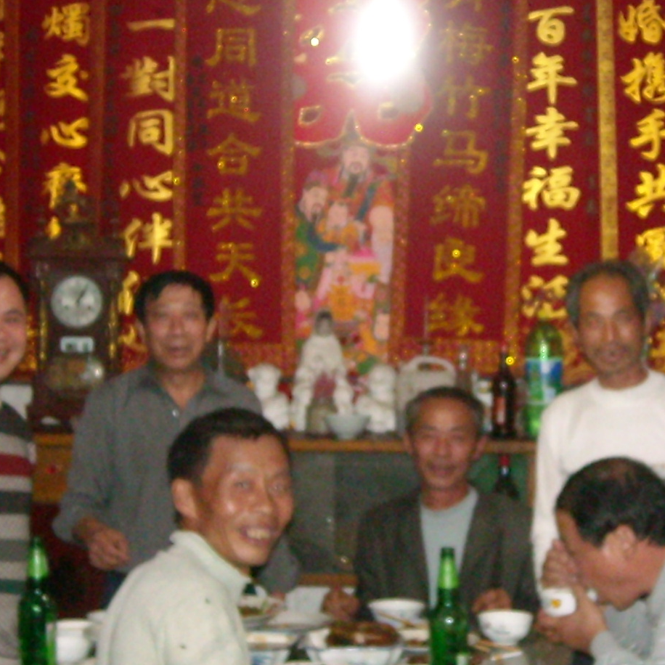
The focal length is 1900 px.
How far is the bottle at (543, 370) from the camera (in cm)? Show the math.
Edges: (541, 316), (539, 431)
Actual size ~ 31.9 cm
Size in pixels = sqrt((541 - 539)**2 + (431 - 316)**2) = 115 px
Depth = focal length * actual size / size in pixels = 1900 * 31.9 / 115 = 527.0 cm
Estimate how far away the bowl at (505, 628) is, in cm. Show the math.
Edges: (477, 622), (533, 622)
Actual size ~ 11.3 cm
Size in pixels = 533 - 477 = 56 px
Depth = focal length * actual size / size in pixels = 1900 * 11.3 / 56 = 383.4 cm
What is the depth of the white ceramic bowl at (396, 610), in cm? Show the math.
Edges: (370, 610), (426, 605)
Actual size ~ 11.8 cm
Size in pixels = sqrt((426 - 370)**2 + (610 - 605)**2) = 56 px
Depth = focal length * actual size / size in pixels = 1900 * 11.8 / 56 = 400.4 cm
